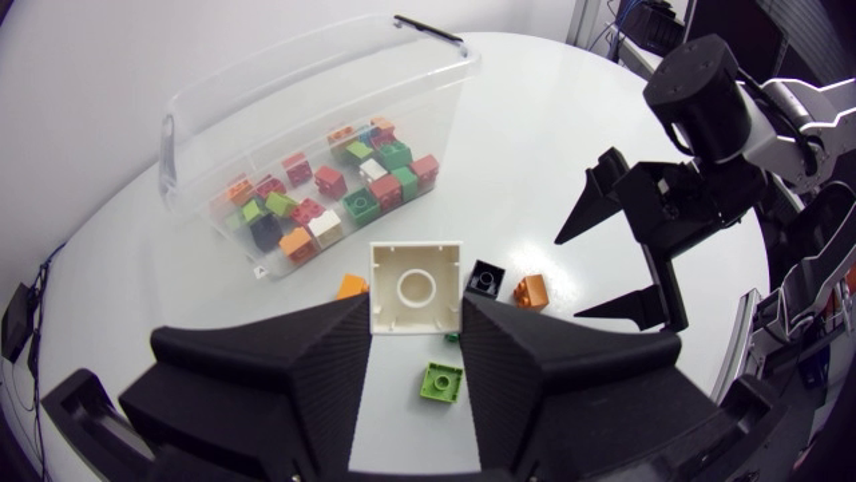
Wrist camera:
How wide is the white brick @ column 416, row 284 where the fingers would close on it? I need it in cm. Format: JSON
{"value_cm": 3}

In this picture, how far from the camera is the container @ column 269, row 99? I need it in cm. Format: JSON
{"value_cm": 30}

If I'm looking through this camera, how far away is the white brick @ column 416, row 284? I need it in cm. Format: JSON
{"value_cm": 11}

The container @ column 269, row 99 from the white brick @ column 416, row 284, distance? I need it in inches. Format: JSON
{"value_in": 12}

